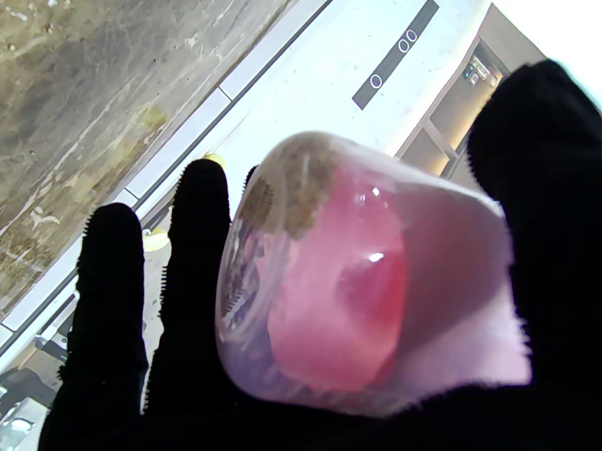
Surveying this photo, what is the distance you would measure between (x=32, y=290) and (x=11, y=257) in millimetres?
193

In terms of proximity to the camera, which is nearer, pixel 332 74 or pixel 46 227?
pixel 46 227

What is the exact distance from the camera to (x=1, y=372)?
43.9cm

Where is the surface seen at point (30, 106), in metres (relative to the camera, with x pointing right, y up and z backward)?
(-0.139, 0.061, -0.164)

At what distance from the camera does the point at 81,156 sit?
0.850 feet

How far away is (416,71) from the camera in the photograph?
0.785m

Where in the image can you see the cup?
[362, 282]

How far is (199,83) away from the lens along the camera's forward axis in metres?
0.418

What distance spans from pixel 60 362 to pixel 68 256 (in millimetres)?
169

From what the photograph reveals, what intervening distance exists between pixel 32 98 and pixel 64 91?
2.4 centimetres

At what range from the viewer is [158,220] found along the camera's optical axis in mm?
522

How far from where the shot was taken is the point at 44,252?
343 mm

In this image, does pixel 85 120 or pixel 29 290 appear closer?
pixel 85 120

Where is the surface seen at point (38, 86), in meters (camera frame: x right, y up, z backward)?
(-0.130, 0.069, -0.159)

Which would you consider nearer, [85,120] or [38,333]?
[85,120]

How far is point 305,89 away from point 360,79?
135 millimetres

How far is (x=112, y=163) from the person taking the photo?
1.104ft

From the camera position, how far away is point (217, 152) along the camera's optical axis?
1.871ft
